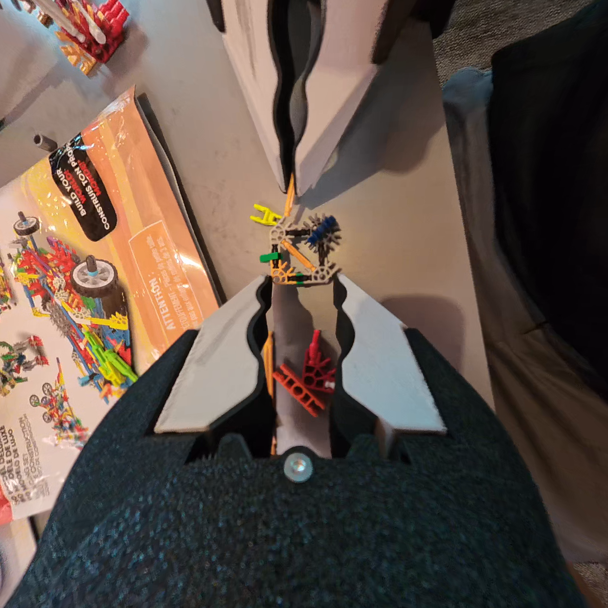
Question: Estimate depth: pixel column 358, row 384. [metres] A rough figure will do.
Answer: Looks like 0.07 m.

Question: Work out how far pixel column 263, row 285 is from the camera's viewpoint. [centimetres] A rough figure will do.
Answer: I'd estimate 12 cm.

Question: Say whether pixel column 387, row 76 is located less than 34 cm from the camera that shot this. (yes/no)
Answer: yes

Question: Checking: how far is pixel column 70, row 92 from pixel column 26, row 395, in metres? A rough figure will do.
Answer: Somewhere around 0.24 m.

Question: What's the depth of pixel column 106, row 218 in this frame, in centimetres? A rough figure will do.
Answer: 17 cm from the camera.

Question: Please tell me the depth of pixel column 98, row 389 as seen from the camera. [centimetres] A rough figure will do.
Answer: 19 cm.

